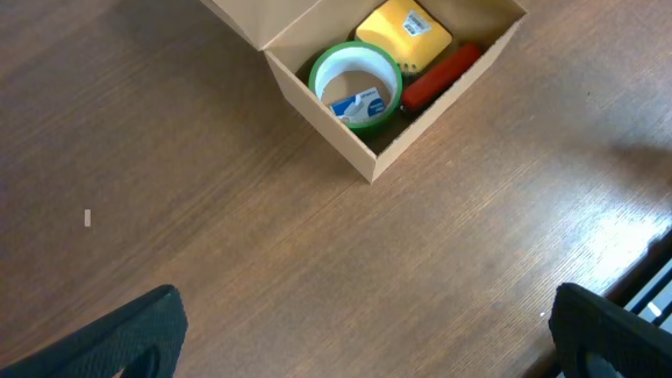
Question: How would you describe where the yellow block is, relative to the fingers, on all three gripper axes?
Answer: right: 28 millimetres; up: 30 millimetres; forward: 360 millimetres

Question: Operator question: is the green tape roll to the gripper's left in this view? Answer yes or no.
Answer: yes

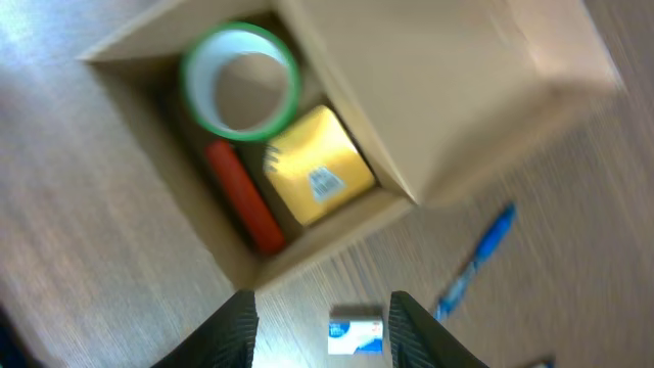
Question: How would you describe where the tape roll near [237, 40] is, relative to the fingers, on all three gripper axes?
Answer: left: 73 millimetres; up: 65 millimetres; forward: 224 millimetres

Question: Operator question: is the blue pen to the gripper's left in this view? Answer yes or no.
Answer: no

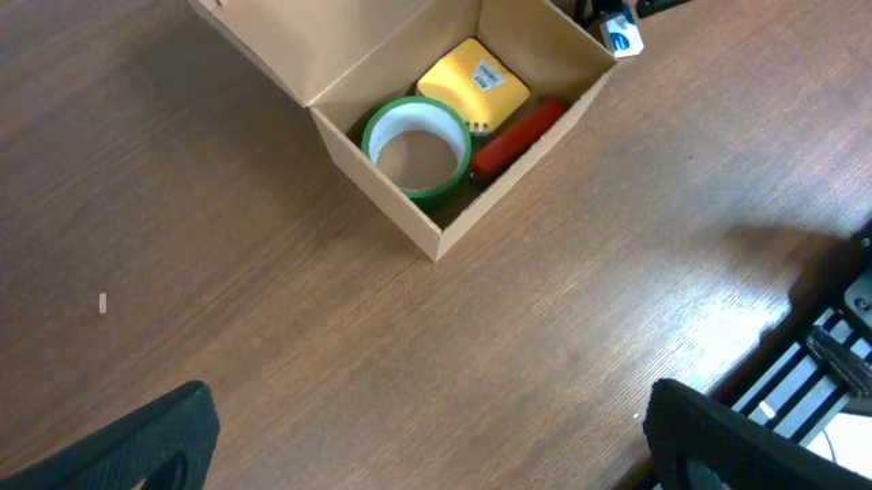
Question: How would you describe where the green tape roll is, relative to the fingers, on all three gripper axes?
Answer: left: 21 millimetres; up: 6 millimetres; forward: 327 millimetres

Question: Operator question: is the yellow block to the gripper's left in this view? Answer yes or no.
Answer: no

